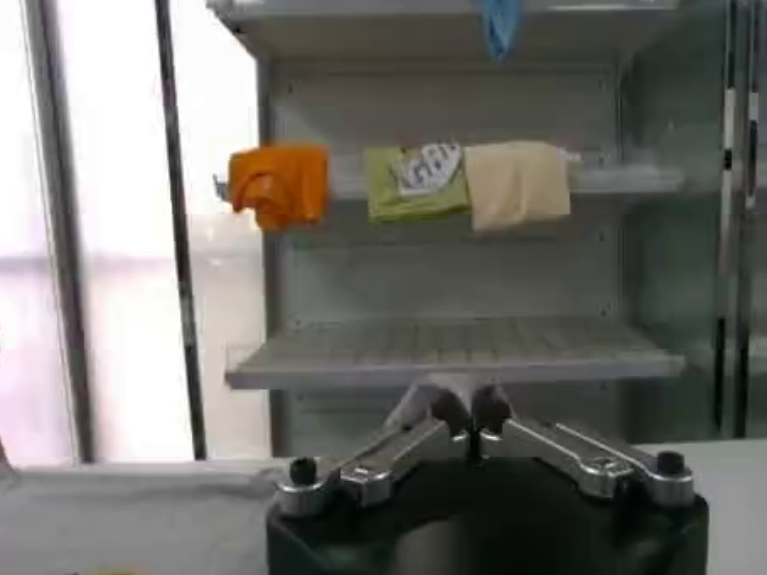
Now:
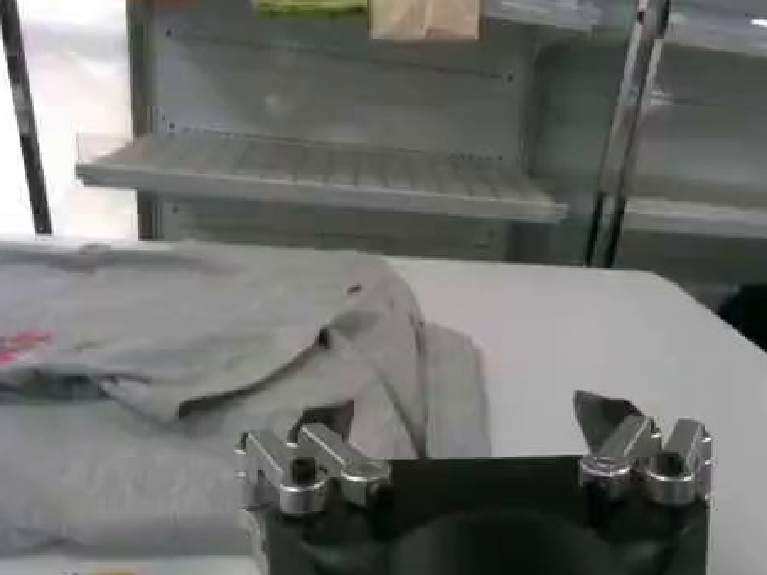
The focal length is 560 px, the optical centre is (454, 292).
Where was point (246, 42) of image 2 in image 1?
[361, 244]
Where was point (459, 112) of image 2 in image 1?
[557, 276]
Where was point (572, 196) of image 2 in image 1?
[688, 346]
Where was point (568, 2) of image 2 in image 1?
[649, 170]
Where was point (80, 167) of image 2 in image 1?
[227, 375]
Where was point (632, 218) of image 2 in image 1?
[759, 361]
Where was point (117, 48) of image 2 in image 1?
[255, 263]
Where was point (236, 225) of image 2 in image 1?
[358, 407]
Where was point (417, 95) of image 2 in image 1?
[516, 266]
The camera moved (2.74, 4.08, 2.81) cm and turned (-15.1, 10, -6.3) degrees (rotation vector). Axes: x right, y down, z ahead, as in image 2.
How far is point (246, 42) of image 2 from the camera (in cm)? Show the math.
In image 1: (361, 244)
Lens distortion: small
Corrected for the turn = (361, 244) rotated by (15.1, -10, 6.3) degrees = (262, 65)
Disparity in y = 65 - 42 = 23 px
Pixels from centre = 65 - 292 = -227 px
Depth = (focal length * move down - pixels from centre * move ahead) / disparity = (560 * 4.08 - (-227) * 2.81) / 23 = (2284.8 - (-637.87)) / 23 = 2922.67 / 23 = 127.1 cm
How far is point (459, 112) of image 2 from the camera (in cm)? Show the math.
In image 1: (557, 276)
Lens distortion: small
Corrected for the turn = (557, 276) rotated by (15.1, -10, 6.3) degrees = (469, 132)
Disparity in y = 132 - 112 = 20 px
Pixels from centre = 132 - 292 = -160 px
Depth = (focal length * move down - pixels from centre * move ahead) / disparity = (560 * 4.08 - (-160) * 2.81) / 20 = (2284.8 - (-449.6)) / 20 = 2734.4 / 20 = 136.7 cm
